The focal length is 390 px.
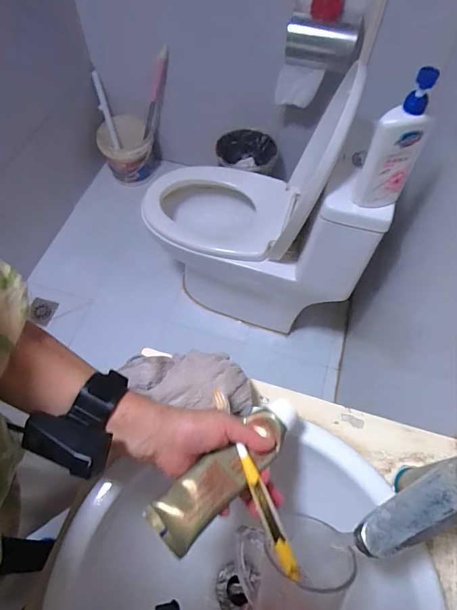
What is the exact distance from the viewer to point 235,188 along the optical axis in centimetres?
124.6

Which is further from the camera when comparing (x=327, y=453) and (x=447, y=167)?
(x=447, y=167)

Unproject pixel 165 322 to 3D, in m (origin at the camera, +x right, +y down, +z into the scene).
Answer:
(-0.238, 0.065, 1.475)

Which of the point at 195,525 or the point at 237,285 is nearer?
the point at 195,525

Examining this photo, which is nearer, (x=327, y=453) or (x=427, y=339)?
(x=327, y=453)

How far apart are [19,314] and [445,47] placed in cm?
100.4

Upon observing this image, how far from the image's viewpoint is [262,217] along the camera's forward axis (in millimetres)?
1271

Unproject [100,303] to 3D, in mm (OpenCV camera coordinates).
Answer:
(-480, -6, 1466)

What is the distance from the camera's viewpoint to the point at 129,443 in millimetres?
367

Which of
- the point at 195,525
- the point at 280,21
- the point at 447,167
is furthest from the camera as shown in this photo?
the point at 280,21

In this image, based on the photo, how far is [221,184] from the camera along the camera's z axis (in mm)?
1260

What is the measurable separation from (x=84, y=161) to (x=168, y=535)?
156.8cm

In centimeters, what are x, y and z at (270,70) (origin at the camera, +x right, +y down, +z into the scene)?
(13.9, -78.1, 130.3)

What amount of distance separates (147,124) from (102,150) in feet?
0.69

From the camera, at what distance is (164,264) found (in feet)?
5.12

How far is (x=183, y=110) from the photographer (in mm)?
1534

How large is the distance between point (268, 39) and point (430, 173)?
70.0cm

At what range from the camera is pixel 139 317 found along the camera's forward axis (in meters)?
1.47

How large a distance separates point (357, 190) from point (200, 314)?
0.82 metres

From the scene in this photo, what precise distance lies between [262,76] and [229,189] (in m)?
0.43

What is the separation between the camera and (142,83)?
149.1 cm

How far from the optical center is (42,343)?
0.37 meters

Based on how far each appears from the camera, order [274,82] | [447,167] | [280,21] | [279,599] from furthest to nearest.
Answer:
[274,82], [280,21], [447,167], [279,599]
